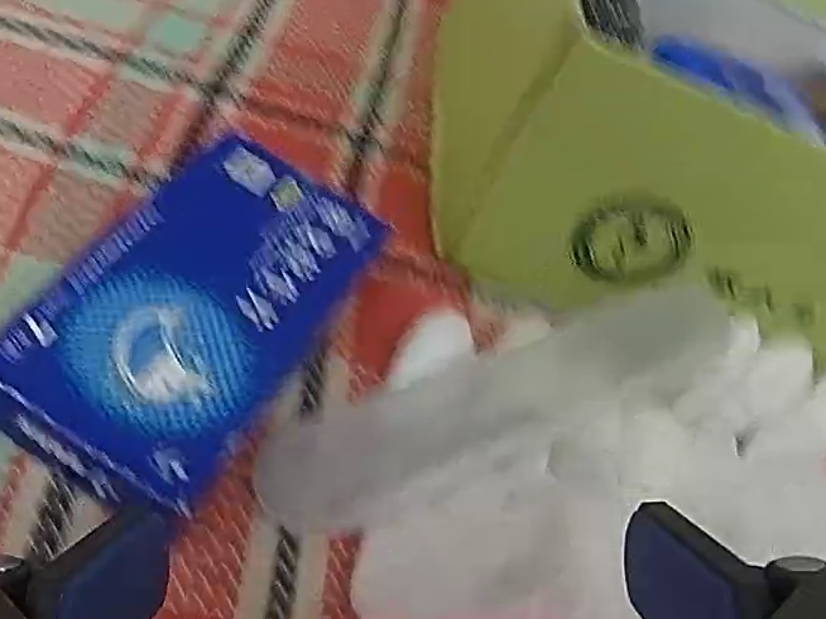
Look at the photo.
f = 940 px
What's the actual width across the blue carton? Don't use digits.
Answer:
Two inches
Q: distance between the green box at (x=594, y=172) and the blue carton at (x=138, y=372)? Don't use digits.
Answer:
Five inches
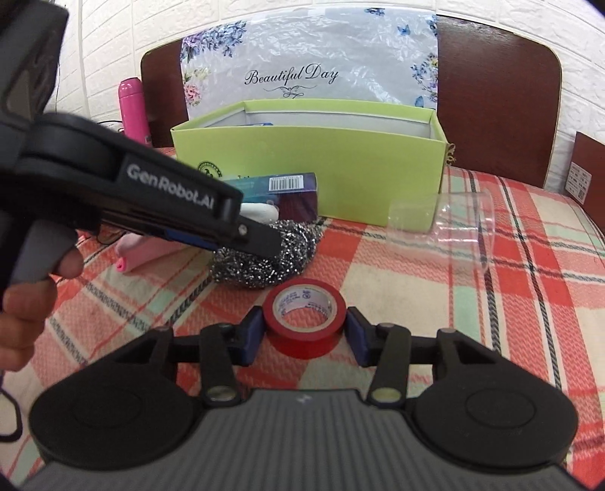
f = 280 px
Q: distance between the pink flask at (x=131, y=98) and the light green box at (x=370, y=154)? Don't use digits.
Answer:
Twenty-three inches
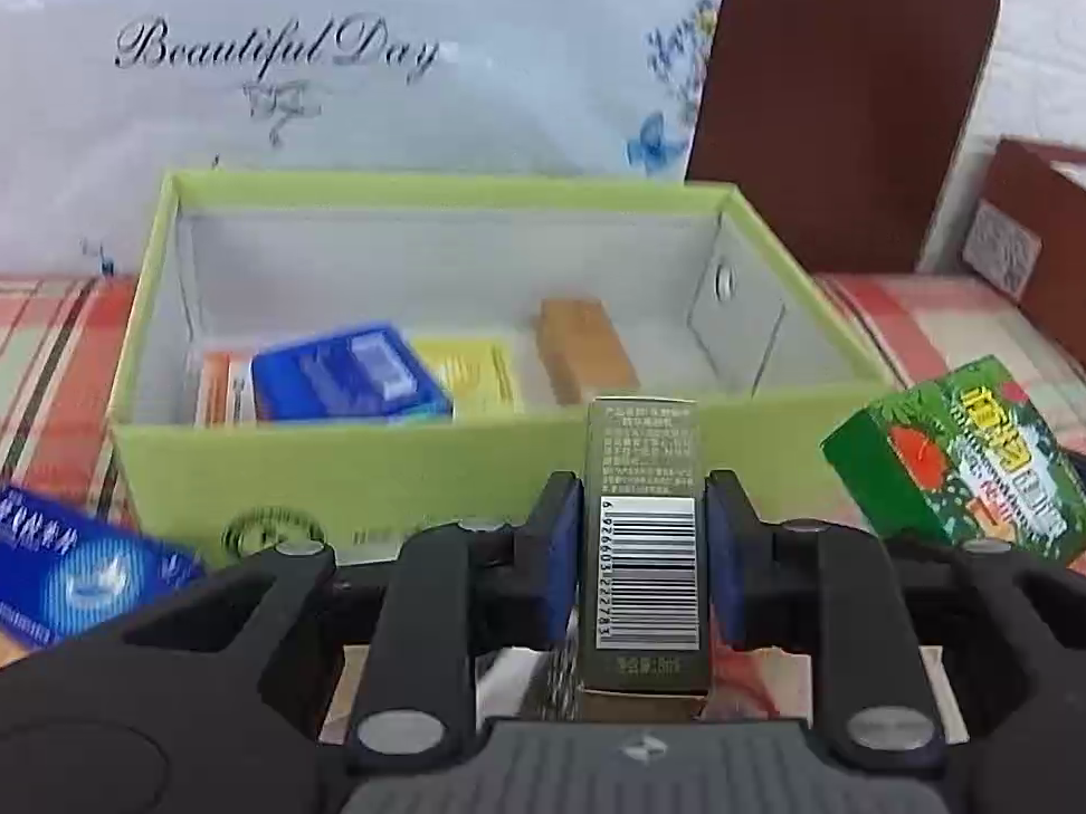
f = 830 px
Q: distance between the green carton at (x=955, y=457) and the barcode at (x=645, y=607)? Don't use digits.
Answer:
Four inches
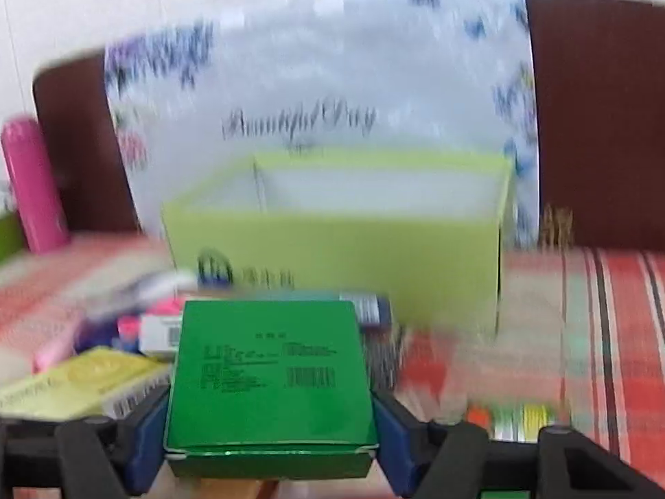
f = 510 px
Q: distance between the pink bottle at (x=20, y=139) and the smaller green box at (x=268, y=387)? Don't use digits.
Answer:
Twenty-five inches
